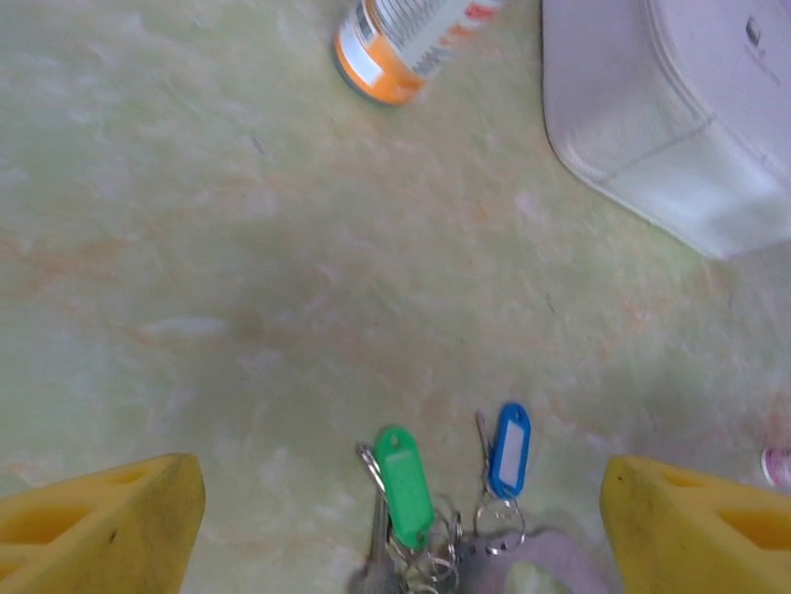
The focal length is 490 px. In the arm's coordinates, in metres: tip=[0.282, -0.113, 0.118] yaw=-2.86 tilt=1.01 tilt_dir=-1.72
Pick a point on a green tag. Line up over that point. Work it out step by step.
Green tag: at (397, 452)
Where the gripper would land: (241, 463)
Offset right in the picture ≈ 0.065 m
Offset up in the picture ≈ 0.006 m
Picture right, in the arm's axes = (cos(yaw), sin(yaw)) = (cos(-2.86), sin(-2.86)) = (-0.961, -0.278)
Picture up, in the arm's axes = (-sin(yaw), cos(yaw)) = (0.278, -0.961)
Move = offset right * picture right + offset up * picture up = 0.065 * (-0.961, -0.278) + 0.006 * (0.278, -0.961) = (-0.061, -0.024) m
Goal = tip + move = (0.282, -0.113) + (-0.061, -0.024) = (0.221, -0.137) m
Length of the move = sqrt((-0.061)^2 + (-0.024)^2) = 0.066 m
Lined up before moving (within 0.02 m)? 0.066 >= 0.02, so no
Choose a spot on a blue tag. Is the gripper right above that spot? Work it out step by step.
Blue tag: at (512, 439)
Where the gripper would land: (241, 463)
Offset right in the picture ≈ 0.134 m
Offset up in the picture ≈ 0.015 m
Picture right, in the arm's axes = (cos(yaw), sin(yaw)) = (cos(-2.86), sin(-2.86)) = (-0.961, -0.278)
Picture up, in the arm's axes = (-sin(yaw), cos(yaw)) = (0.278, -0.961)
Move = offset right * picture right + offset up * picture up = 0.134 * (-0.961, -0.278) + 0.015 * (0.278, -0.961) = (-0.125, -0.052) m
Goal = tip + move = (0.282, -0.113) + (-0.125, -0.052) = (0.157, -0.165) m
Length of the move = sqrt((-0.125)^2 + (-0.052)^2) = 0.135 m
Lined up (within 0.02 m)? 0.135 >= 0.02, so no
